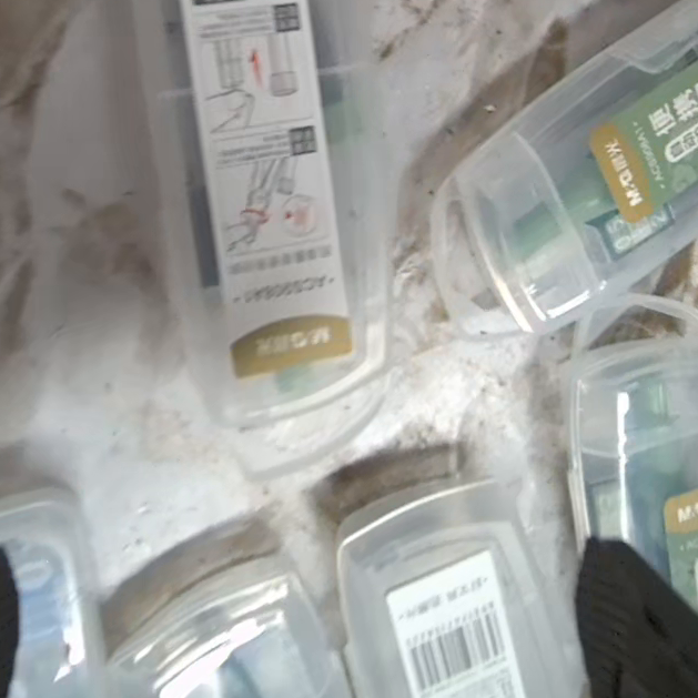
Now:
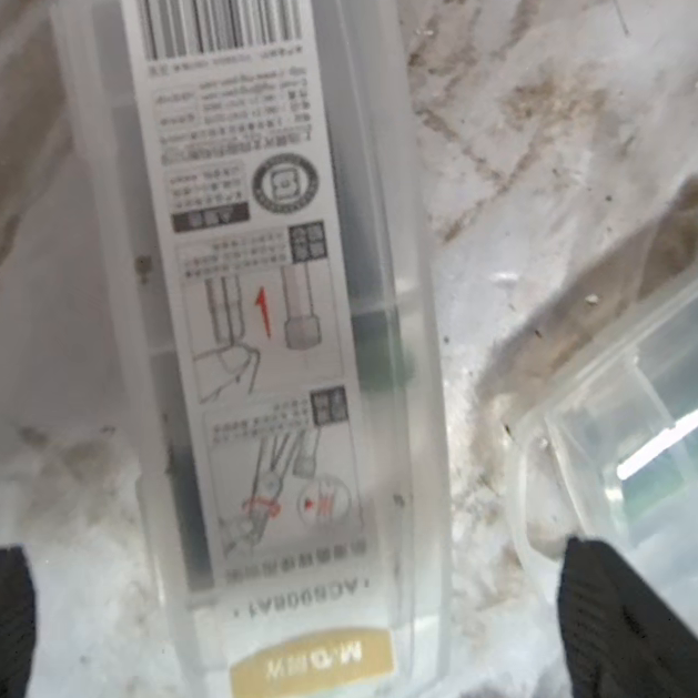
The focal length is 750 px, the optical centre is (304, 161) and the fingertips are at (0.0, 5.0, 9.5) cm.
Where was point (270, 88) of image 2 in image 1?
out of view
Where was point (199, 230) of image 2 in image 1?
[210, 4]
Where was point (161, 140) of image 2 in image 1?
out of view
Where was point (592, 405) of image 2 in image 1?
[489, 164]
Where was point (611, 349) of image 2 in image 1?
[503, 130]
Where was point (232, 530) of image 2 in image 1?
[233, 233]
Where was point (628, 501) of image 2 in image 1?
[520, 246]
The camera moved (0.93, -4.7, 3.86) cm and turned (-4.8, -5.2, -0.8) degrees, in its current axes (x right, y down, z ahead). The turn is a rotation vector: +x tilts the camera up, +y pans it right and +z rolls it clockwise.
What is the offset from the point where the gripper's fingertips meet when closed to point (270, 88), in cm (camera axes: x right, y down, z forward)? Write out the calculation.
Match in image 1: out of view, so can't triangulate
Depth ≈ 10.9 cm
Right of the camera = (x - centre x) × depth / focal length = (270 - 304) × 10.9 / 750 = -0.5 cm
Down from the camera = (y - centre y) × depth / focal length = (88 - 161) × 10.9 / 750 = -1.1 cm
From the fingertips = (right, down, depth) - fingertips = (-0.5, -1.1, 10.9) - (0.0, 5.0, 9.5) = (-0.5, -6.1, 1.4) cm
Between the fingers? no
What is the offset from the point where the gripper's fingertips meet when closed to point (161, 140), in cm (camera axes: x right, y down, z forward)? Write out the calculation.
Match in image 1: out of view, so can't triangulate
Depth ≈ 10.7 cm
Right of the camera = (x - centre x) × depth / focal length = (161 - 304) × 10.7 / 750 = -2.0 cm
Down from the camera = (y - centre y) × depth / focal length = (140 - 161) × 10.7 / 750 = -0.3 cm
From the fingertips = (right, down, depth) - fingertips = (-2.0, -0.3, 10.7) - (0.0, 5.0, 9.5) = (-2.0, -5.3, 1.2) cm
Between the fingers? no
